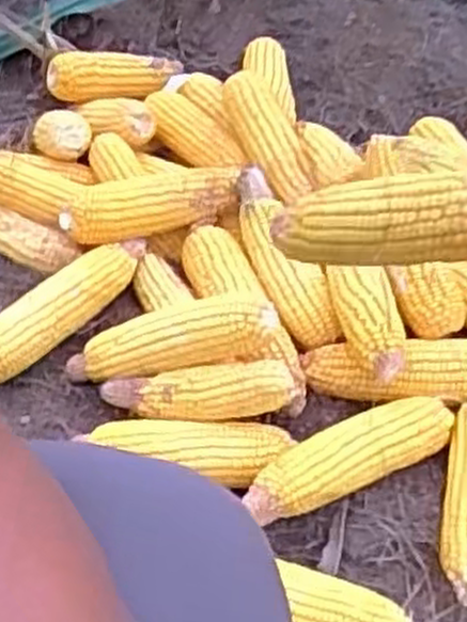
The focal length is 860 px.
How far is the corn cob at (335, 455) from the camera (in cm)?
74.0
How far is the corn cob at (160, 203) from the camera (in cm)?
89.9
